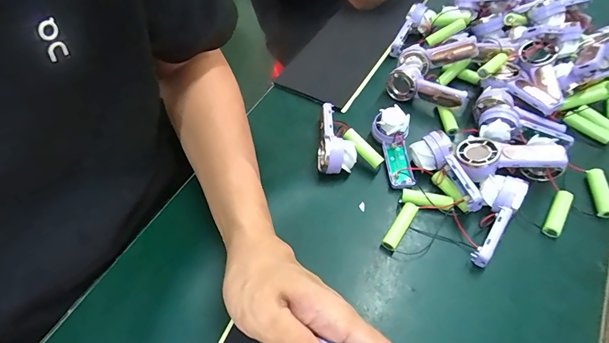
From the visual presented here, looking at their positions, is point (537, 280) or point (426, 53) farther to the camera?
point (426, 53)

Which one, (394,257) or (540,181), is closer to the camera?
(394,257)

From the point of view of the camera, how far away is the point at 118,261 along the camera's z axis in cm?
32.8

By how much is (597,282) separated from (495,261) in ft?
0.282

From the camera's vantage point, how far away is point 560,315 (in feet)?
1.017

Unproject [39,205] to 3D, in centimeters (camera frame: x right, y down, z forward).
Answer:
(-19.2, 2.4, 26.2)

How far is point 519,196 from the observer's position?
13.27 inches

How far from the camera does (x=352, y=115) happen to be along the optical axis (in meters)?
0.456

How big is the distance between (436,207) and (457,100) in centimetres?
14.6

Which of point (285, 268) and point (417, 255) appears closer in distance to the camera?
point (285, 268)

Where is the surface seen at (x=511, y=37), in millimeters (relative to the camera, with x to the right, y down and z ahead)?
(276, -178, 480)

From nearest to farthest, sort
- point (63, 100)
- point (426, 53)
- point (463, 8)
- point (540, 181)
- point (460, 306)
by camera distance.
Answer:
point (63, 100), point (460, 306), point (540, 181), point (426, 53), point (463, 8)

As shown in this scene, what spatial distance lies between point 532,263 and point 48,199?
1.345 feet

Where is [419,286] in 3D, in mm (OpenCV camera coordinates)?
(104, 104, 326)

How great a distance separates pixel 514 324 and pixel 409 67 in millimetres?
306

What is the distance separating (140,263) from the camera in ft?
1.068

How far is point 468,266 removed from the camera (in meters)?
0.337

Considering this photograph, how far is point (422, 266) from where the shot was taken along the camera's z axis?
0.340 m

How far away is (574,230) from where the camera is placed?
35.1cm

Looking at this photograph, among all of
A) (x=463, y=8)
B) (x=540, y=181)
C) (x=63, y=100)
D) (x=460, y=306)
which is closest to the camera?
(x=63, y=100)

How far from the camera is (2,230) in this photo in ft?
0.816

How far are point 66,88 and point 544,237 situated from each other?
422mm

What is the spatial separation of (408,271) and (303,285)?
132 mm
